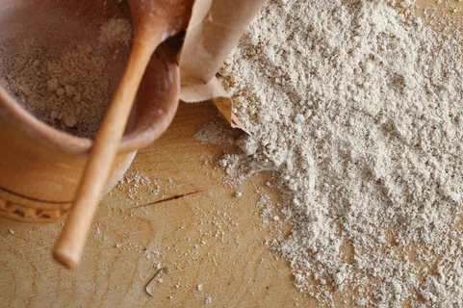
Next: the spot at (x=233, y=9) or the spoon handle, which is closer to the camera? The spot at (x=233, y=9) and the spoon handle differ in depth, and the closer of them is the spoon handle.
In this picture, how far from the camera is the wooden spoon? Answer in inches. In this image, the depth of the wooden spoon is roughly 23.2 inches.
What distance separates the spot at (x=298, y=20) from the camera? Answer in inches. The camera is separated from the spot at (x=298, y=20) by 26.8 inches.
Find the distance between the spot at (x=233, y=9) and the wooden spoon at pixel (x=148, y=33). Answer in inches. The spot at (x=233, y=9) and the wooden spoon at pixel (x=148, y=33) are 2.3 inches apart.
Work out how far the spot at (x=155, y=157) is from the camera's viewpoint. Answer in inches. The distance from the camera to the spot at (x=155, y=157) is 27.6 inches.
How far does the camera sit from the spot at (x=106, y=89)? Answer in inches. The camera depth at the spot at (x=106, y=89) is 24.6 inches.
